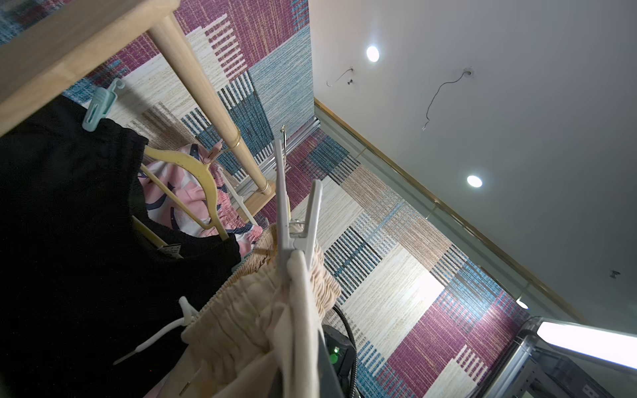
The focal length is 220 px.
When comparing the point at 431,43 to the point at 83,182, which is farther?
the point at 431,43

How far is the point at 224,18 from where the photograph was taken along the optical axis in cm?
45.9

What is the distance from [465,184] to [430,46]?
1087 millimetres

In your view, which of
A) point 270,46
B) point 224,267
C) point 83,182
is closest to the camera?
point 83,182

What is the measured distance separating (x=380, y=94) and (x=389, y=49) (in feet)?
1.196

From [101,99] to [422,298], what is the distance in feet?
2.956

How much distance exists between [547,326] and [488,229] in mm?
1692

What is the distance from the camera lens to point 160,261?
1.037ft

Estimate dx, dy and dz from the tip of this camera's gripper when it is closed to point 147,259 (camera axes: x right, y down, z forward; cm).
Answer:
(-23.5, 4.0, 23.1)

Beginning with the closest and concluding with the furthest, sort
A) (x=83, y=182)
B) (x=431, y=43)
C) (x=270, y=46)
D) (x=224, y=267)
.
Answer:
(x=83, y=182)
(x=224, y=267)
(x=270, y=46)
(x=431, y=43)

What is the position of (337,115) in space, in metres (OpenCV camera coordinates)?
(0.329, -0.816, 2.510)

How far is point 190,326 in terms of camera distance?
12.8cm

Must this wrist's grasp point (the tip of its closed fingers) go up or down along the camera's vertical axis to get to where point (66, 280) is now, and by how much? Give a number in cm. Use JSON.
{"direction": "down", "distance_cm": 5.6}

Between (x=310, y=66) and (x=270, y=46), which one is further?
(x=310, y=66)

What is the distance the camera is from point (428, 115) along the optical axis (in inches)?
64.45

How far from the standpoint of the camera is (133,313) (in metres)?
0.317

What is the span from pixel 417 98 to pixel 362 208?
1.184 m

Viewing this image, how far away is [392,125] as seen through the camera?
78.00 inches

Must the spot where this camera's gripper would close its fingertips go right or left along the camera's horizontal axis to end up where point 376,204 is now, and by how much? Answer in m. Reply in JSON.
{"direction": "right", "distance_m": 0.254}

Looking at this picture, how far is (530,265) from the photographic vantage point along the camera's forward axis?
1.953 m

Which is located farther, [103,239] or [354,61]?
[354,61]

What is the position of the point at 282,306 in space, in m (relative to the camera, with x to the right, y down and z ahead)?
(-0.011, 0.043, 0.091)

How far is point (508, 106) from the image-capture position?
1.221 m

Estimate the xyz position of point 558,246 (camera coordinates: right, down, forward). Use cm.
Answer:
(182.8, 36.5, 162.4)

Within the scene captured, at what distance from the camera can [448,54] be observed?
1.256 meters

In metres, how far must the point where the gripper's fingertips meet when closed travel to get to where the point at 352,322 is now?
0.738

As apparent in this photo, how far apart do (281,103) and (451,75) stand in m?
1.161
